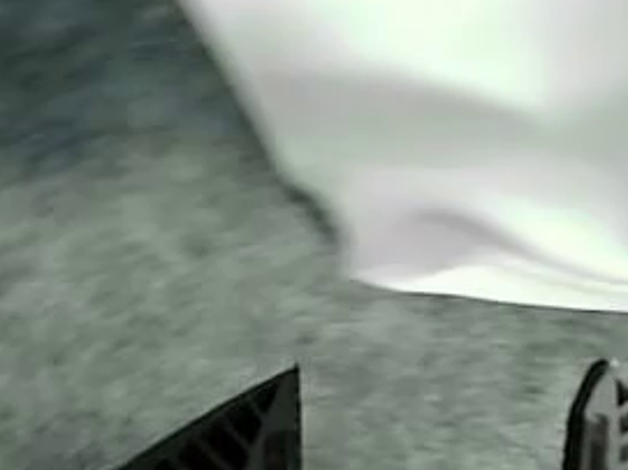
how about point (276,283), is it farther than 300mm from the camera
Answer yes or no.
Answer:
No.
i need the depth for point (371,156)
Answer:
About 14.4cm.
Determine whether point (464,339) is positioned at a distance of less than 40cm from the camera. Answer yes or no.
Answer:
Yes.
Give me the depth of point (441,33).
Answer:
About 13.5cm.
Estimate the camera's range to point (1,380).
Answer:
About 16.3cm.
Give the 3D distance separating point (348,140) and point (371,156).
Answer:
About 0.4cm.
